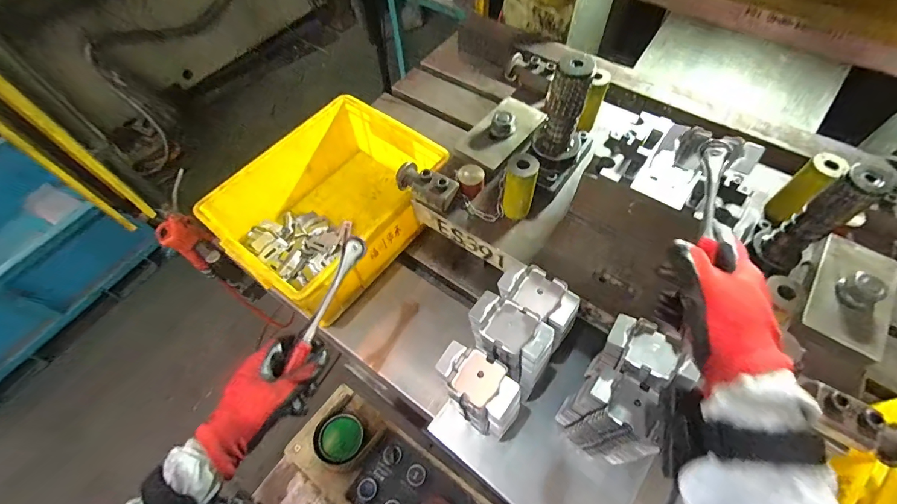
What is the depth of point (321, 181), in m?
0.613
